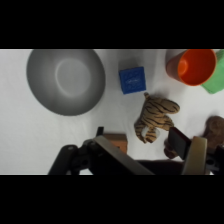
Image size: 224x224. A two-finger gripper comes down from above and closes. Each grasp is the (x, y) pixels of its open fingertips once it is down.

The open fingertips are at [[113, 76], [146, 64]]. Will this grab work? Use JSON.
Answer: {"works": true}

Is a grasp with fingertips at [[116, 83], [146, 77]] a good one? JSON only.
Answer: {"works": true}

